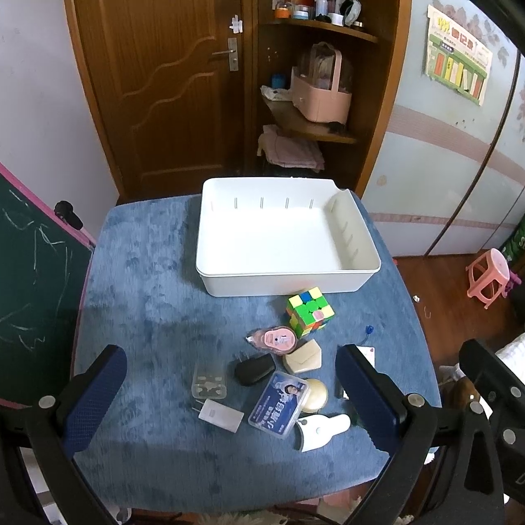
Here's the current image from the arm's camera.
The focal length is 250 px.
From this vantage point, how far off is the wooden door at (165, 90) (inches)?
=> roughly 39.8 in
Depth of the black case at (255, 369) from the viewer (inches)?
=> roughly 13.8 in
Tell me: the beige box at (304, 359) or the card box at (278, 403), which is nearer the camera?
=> the card box
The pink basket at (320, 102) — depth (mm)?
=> roughly 707 mm
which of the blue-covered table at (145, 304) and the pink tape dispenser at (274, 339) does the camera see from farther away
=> the blue-covered table
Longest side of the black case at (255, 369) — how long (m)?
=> roughly 0.062 m
